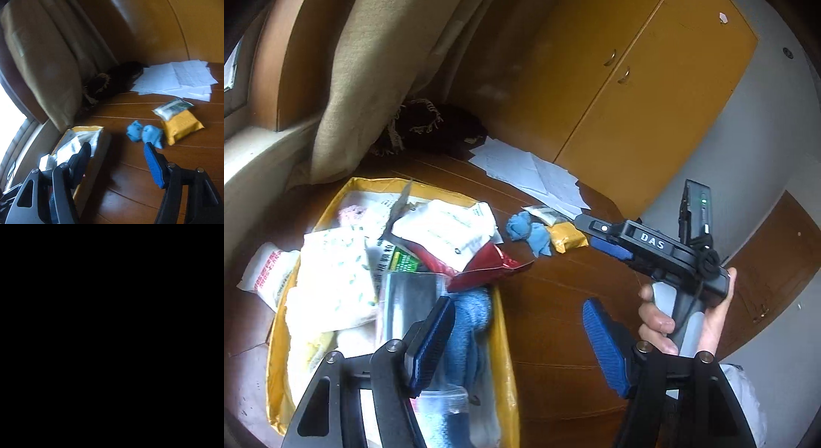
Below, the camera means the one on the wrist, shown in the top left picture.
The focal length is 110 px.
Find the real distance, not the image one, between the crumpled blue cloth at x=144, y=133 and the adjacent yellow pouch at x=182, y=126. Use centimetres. ~7.9 centimeters
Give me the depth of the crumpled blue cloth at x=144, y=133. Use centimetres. ~20.7 centimeters
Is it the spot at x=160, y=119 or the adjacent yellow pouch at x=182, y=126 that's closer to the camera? the adjacent yellow pouch at x=182, y=126
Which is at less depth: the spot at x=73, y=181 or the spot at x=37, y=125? the spot at x=73, y=181
